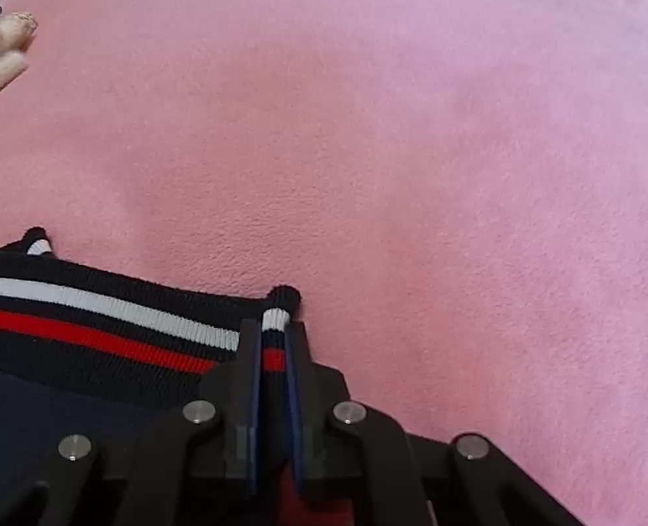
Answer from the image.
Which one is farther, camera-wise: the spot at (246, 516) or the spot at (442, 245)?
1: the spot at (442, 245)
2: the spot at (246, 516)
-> 1
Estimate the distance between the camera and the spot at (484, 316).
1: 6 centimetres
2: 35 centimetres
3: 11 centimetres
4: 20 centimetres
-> 3
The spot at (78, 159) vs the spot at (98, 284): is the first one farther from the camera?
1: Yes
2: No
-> 1
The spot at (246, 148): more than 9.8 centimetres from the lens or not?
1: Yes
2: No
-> 1
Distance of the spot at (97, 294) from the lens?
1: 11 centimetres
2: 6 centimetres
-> 1
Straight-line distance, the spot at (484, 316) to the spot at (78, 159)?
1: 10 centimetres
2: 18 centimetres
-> 2
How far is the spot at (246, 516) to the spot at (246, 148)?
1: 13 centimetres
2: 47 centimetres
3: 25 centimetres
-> 1
